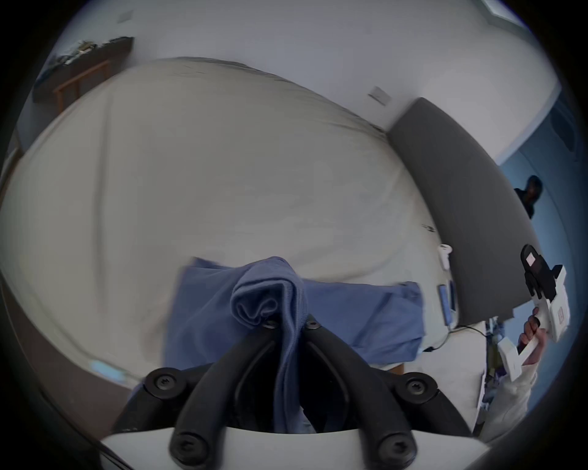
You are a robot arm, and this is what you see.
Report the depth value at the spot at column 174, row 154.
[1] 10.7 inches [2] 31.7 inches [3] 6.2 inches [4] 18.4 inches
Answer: 1
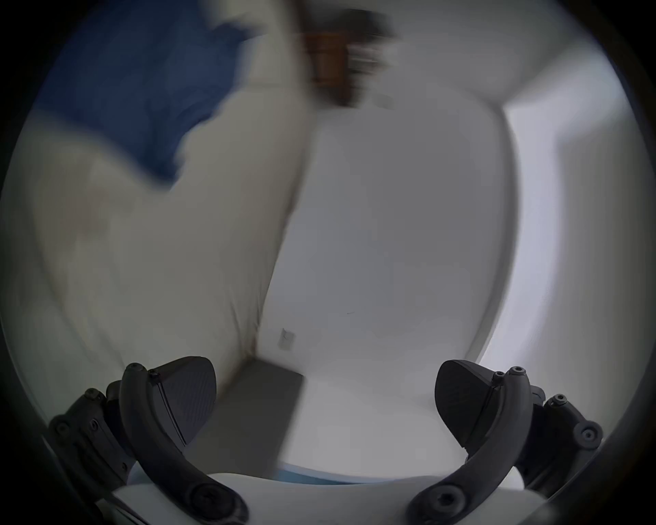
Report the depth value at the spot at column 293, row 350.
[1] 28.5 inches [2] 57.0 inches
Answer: 2
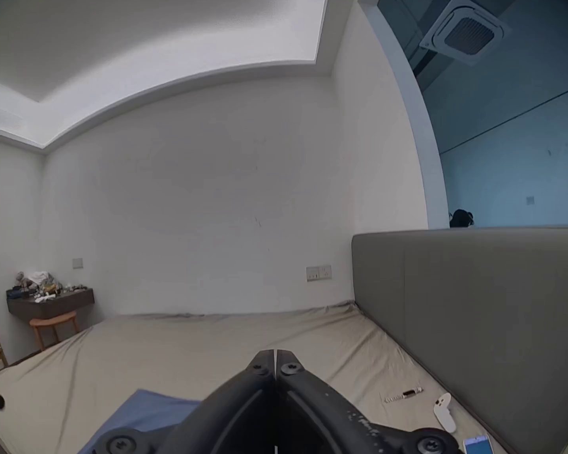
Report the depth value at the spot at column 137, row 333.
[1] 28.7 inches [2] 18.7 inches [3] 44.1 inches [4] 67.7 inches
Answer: 3
